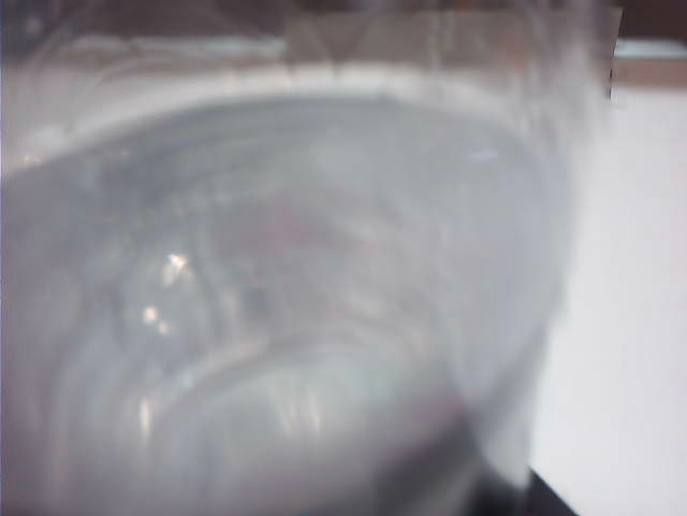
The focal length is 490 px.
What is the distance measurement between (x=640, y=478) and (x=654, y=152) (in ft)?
0.836

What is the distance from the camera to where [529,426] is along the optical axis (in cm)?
16.9

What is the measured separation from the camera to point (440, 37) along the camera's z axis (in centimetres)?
51.7

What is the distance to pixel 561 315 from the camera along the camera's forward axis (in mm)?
212

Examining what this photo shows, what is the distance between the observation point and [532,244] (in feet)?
0.845

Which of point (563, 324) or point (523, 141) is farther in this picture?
point (523, 141)

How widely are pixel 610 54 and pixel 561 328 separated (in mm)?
384

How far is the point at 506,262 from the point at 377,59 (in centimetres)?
37.6

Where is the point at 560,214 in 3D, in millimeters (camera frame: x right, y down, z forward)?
(120, -24, 278)

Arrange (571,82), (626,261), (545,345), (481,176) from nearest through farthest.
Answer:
1. (545,345)
2. (626,261)
3. (481,176)
4. (571,82)

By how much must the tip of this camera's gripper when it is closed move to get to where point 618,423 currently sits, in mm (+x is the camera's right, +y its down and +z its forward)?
(100, 19, 71)

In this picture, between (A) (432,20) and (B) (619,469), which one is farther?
(A) (432,20)

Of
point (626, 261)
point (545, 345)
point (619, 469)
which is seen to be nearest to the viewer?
point (619, 469)

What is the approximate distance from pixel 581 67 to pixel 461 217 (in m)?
0.296

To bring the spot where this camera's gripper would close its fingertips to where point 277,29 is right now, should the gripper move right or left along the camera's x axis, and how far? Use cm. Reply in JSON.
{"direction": "left", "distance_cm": 7.7}

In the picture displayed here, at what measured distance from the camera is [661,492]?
146 millimetres

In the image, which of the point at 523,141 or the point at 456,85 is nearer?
the point at 523,141

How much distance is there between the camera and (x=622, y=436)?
6.39 inches

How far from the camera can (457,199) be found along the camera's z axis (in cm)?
30.6

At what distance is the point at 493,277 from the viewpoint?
0.239m

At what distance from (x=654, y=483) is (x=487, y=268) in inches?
4.65

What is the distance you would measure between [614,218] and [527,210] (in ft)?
0.148

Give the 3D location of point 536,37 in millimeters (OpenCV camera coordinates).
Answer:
(184, -217, 485)

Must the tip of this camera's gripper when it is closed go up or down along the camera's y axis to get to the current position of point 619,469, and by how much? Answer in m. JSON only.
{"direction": "down", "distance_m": 0.029}

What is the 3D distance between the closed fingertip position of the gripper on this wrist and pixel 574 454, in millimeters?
107

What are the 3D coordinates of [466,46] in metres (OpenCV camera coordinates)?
(0.121, -0.218, 0.510)

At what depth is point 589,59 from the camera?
47.7cm
